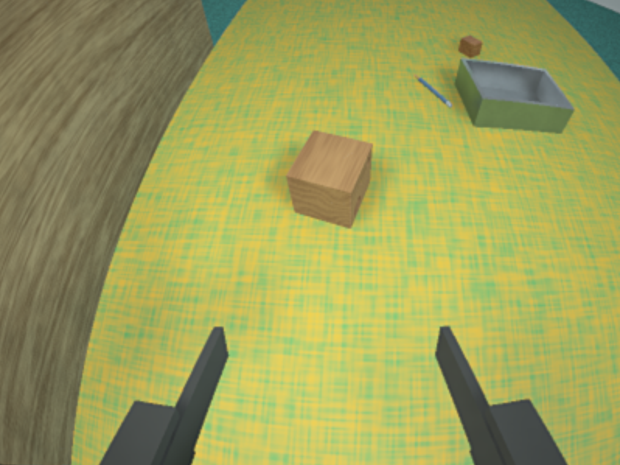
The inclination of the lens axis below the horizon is 58°.
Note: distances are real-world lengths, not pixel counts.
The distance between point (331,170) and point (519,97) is 38.5 cm.
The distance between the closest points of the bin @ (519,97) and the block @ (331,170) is 18.8 cm.
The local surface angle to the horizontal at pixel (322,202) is 90°.
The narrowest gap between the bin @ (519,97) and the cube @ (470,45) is 9.3 cm.
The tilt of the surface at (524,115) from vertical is 0°.
